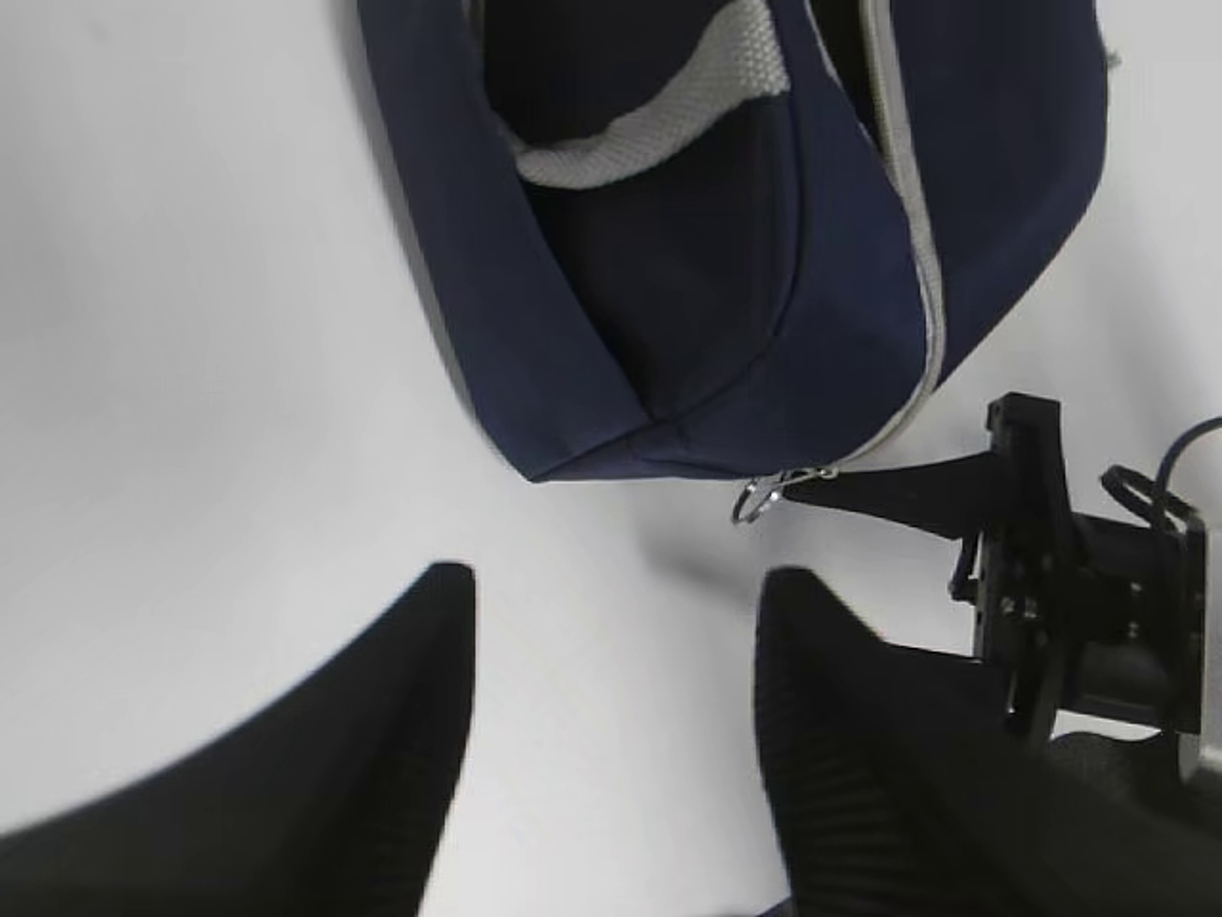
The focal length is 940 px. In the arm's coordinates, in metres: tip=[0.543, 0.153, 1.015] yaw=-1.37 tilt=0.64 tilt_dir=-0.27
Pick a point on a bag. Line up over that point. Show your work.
Bag: pixel (718, 228)
Going straight down, the gripper lands at: (402, 633)
Gap right in the picture ~ 0.041 m
Gap up in the picture ~ 0.090 m
Picture right, in the arm's axes = (cos(yaw), sin(yaw)) = (cos(-1.37), sin(-1.37)) = (0.199, -0.980)
Picture up, in the arm's axes = (-sin(yaw), cos(yaw)) = (0.980, 0.199)
Move = gap right * picture right + gap up * picture up = 0.041 * (0.199, -0.980) + 0.090 * (0.980, 0.199) = (0.096, -0.022) m
New position = tip + move = (0.543, 0.153) + (0.096, -0.022) = (0.639, 0.131) m
Length of the move = sqrt(0.096**2 + (-0.022)**2) = 0.098 m
Lined up before the move (within 0.02 m)? 0.098 >= 0.02, so no
